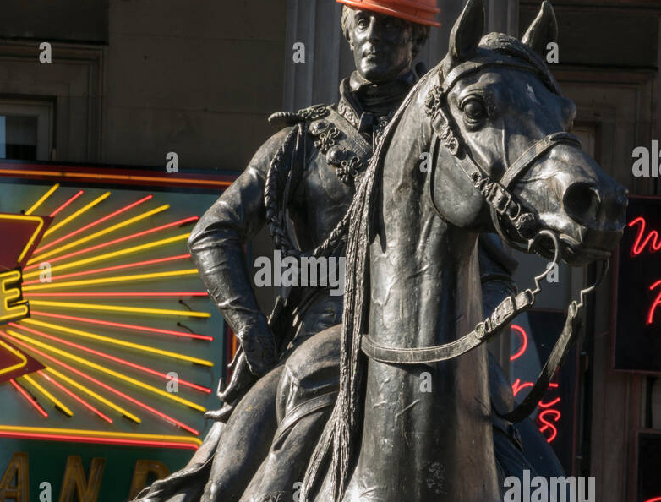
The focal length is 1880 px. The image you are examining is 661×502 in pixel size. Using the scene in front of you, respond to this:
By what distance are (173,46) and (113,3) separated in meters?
0.57

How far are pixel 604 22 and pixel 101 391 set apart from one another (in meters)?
4.70

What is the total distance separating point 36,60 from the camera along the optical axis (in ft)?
47.5

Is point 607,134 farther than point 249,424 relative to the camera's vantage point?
Yes

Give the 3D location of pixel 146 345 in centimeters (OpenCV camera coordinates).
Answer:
(-136, 70, 1388)

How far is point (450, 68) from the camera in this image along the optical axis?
4.53m

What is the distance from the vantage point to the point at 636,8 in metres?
14.4

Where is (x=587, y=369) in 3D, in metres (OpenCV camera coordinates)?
(1.90, 0.88, 13.95)

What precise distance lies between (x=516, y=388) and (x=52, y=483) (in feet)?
11.3

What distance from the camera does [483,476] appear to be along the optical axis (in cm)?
471

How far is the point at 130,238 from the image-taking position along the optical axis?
13.9 metres

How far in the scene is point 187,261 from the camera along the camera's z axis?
13.9 meters

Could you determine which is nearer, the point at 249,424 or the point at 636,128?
the point at 249,424

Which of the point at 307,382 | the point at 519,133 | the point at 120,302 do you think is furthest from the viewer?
the point at 120,302

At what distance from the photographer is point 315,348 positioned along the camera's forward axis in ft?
17.9

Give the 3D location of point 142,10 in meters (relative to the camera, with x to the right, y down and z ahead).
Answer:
(-1.46, -1.86, 14.66)

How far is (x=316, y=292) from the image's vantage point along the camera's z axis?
592 centimetres

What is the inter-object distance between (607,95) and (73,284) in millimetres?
4256

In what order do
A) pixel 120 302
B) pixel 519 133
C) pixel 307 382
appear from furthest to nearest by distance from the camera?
pixel 120 302 → pixel 307 382 → pixel 519 133

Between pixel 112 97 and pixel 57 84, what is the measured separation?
1.42 ft

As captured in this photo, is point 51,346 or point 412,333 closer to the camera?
point 412,333

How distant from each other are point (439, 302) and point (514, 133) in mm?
471

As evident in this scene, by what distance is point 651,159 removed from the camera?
544 inches
